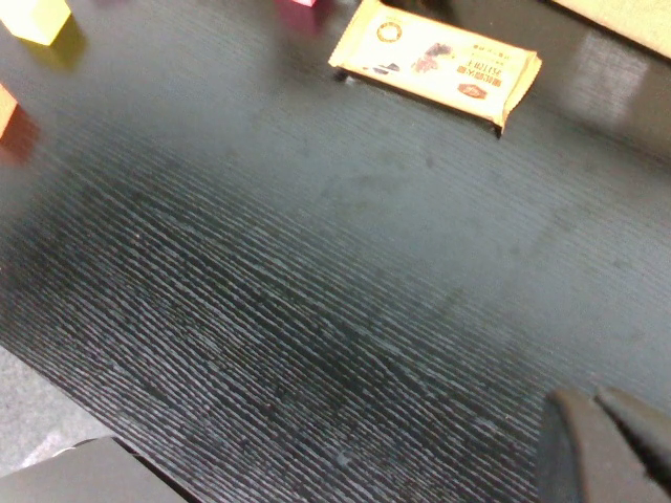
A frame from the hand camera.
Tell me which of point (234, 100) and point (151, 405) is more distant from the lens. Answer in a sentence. When point (234, 100) and point (151, 405) are compared by camera distance, the farther is point (234, 100).
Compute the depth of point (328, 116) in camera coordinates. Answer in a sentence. Point (328, 116) lies at roughly 46.3cm from the camera.
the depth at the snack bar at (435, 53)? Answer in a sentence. From where the picture was taken, the snack bar at (435, 53) is about 46.1cm away.
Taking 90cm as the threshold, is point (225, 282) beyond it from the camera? No
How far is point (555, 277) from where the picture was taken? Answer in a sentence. From the lens, point (555, 277) is about 41.4cm away.
